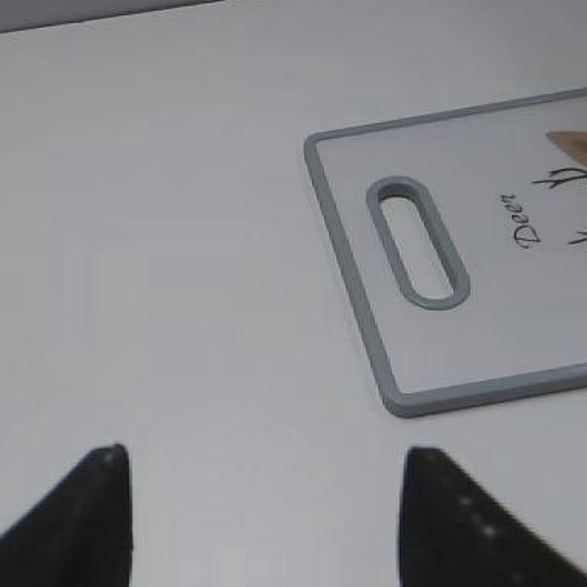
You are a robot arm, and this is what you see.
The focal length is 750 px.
Question: Is the gap between the fingertips and the board near 369,328 smaller than 720 mm? (yes/no)
Answer: Yes

